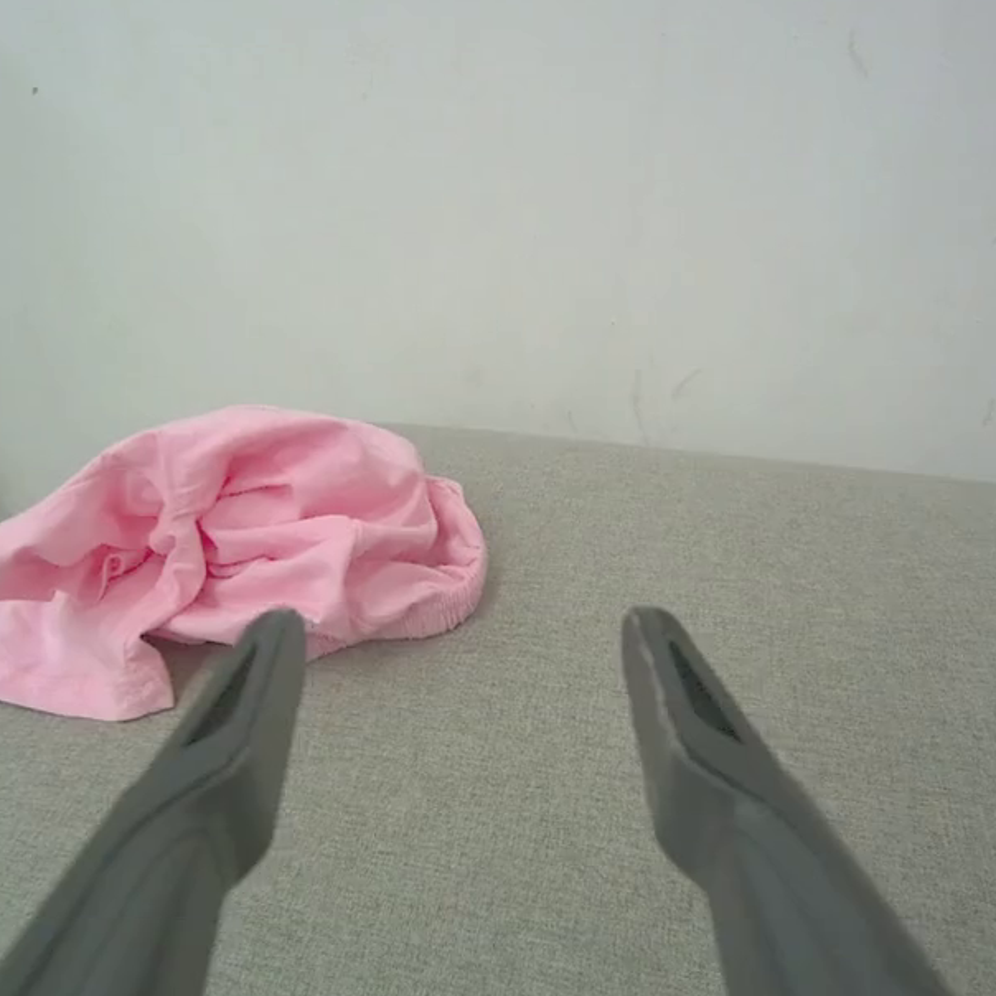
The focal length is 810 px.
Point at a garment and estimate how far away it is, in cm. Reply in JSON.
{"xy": [216, 553], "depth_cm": 33.3}
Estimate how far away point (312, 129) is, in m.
0.625
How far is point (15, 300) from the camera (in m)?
0.782
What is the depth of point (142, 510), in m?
0.323
